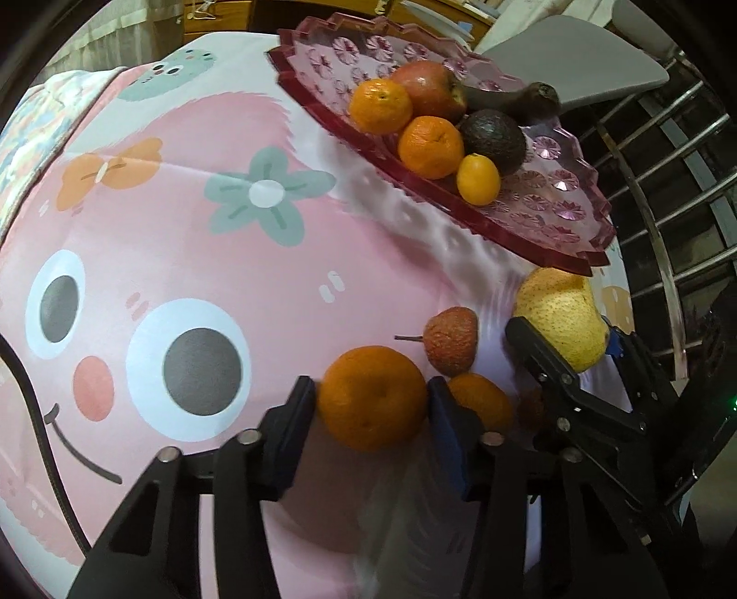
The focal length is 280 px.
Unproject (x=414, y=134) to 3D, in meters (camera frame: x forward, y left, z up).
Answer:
(0.151, -0.029, 0.111)

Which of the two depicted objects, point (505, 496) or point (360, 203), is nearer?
point (505, 496)

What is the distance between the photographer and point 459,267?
0.17 meters

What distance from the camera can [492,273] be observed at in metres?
0.18

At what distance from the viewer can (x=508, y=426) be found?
4.60 inches

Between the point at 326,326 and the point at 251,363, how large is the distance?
0.04 metres

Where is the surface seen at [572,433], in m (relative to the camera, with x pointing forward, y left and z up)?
(0.089, -0.087, -0.051)

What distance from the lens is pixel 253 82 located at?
171mm

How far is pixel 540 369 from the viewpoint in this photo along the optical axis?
12.3 cm

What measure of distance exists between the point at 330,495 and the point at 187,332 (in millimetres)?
103

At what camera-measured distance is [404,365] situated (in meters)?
0.11

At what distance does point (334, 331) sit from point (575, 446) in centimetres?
12.6

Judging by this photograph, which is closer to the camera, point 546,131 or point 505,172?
point 505,172

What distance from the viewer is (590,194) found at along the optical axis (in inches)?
6.57

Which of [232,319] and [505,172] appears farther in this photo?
[505,172]

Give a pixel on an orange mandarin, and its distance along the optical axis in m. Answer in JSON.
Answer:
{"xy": [371, 398], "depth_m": 0.101}

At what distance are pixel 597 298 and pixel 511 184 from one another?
0.15 metres

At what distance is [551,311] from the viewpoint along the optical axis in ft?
0.43
